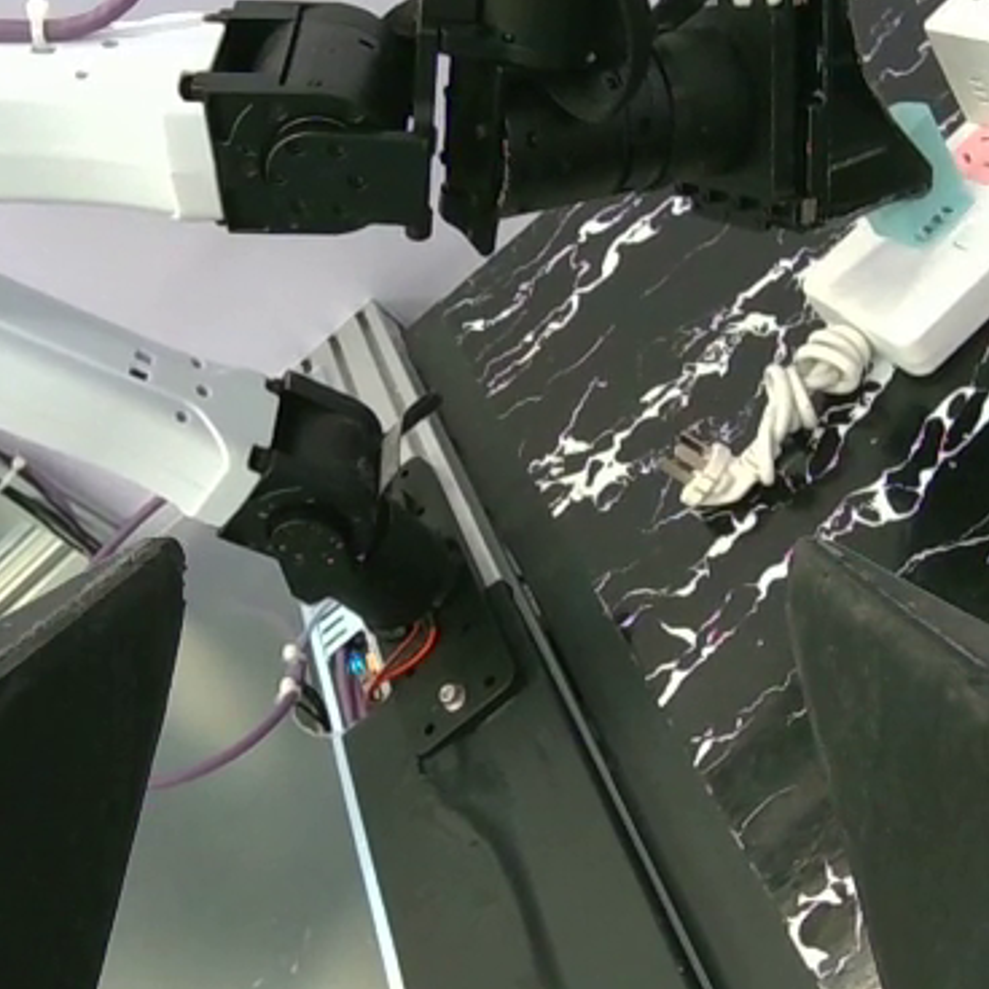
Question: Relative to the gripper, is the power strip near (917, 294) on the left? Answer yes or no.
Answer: No

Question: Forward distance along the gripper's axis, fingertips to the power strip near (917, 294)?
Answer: 0.267 metres

